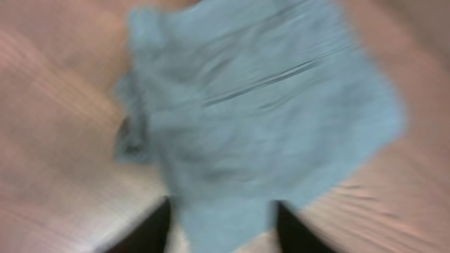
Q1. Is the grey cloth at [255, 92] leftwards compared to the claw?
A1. no

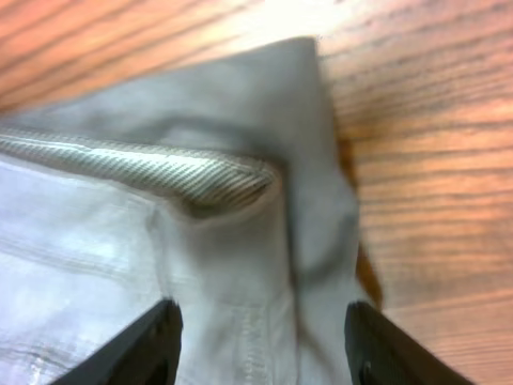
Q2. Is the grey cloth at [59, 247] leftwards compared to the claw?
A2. yes

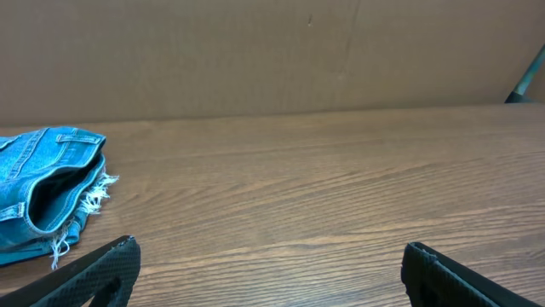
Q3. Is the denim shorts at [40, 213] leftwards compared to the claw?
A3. yes

